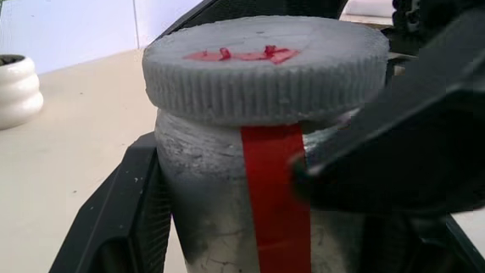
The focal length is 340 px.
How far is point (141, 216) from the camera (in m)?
0.061
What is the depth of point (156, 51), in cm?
6.6
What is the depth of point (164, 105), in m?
0.062
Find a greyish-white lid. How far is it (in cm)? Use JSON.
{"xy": [333, 73], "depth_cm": 5.6}
